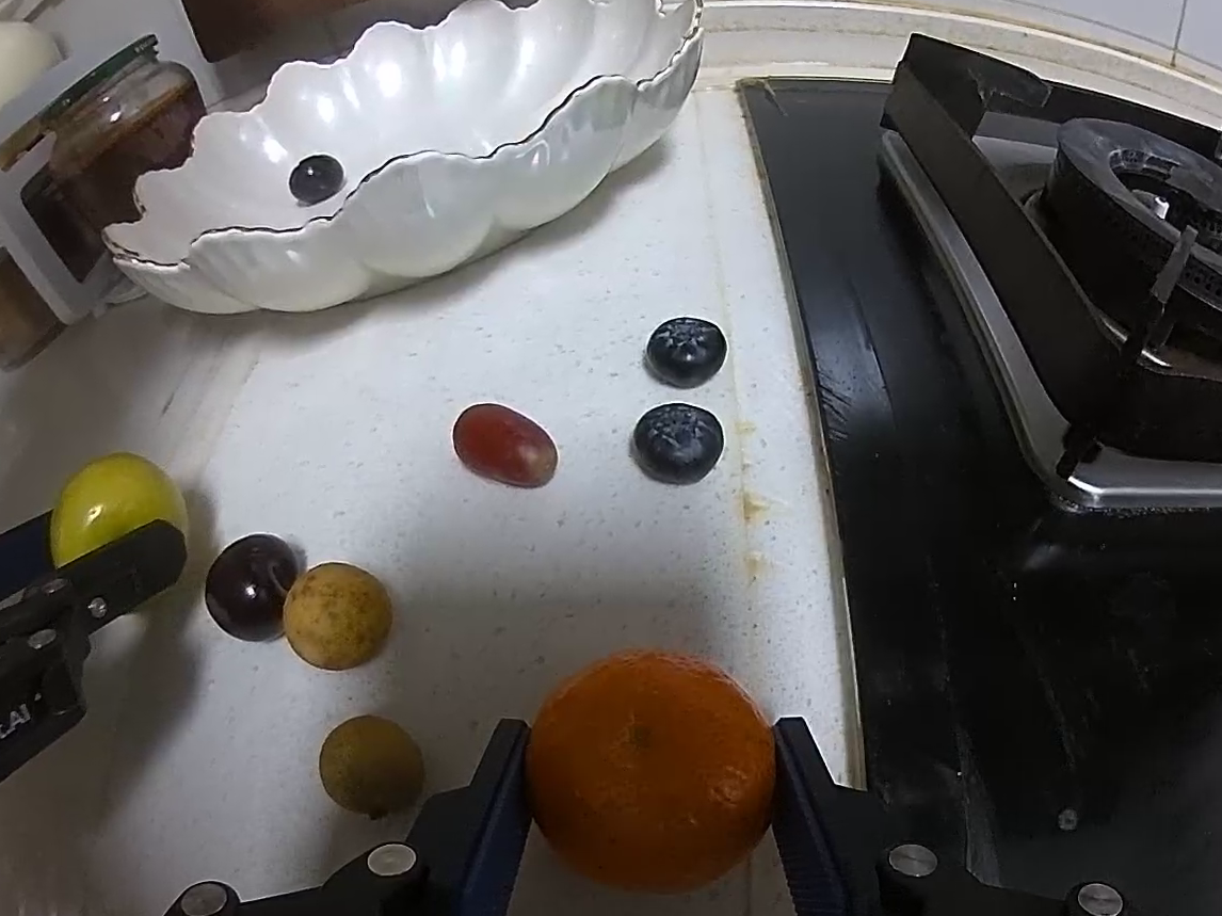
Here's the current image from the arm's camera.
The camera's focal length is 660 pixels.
A speaker who always confuses left and right asks for 'the right one' of the dark cherry at x=250, y=588 and the red grape at x=505, y=444 in this picture. Which do they actually want, the red grape at x=505, y=444 or the dark cherry at x=250, y=588?
Answer:
the dark cherry
If the image were mirrored left-to-right, which side would the red grape at x=505, y=444 be on relative to the dark cherry at x=250, y=588, right or left?
Answer:
left
